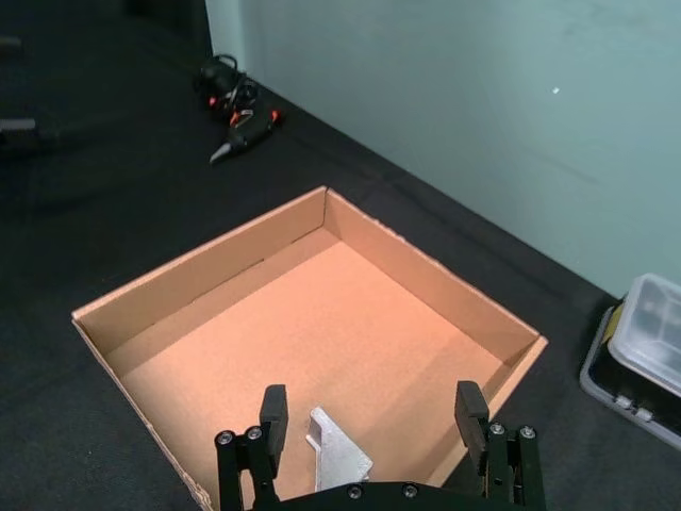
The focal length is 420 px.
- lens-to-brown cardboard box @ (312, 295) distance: 31.2 cm.
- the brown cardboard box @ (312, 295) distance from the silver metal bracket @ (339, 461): 13.6 cm.
